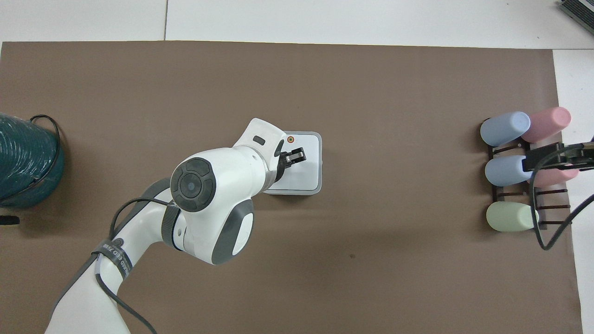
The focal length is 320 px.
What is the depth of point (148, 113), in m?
0.894
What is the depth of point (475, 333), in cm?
82.5
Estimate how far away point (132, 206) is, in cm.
46.2
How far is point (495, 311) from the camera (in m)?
0.833
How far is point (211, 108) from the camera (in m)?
0.898
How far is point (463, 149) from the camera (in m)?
0.892
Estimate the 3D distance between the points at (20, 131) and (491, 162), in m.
1.180
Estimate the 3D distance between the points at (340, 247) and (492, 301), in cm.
42.5
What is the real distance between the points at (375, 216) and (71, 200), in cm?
82.0
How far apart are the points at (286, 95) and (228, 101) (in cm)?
16.7
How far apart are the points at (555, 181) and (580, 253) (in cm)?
24.1
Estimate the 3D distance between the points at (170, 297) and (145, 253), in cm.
42.8
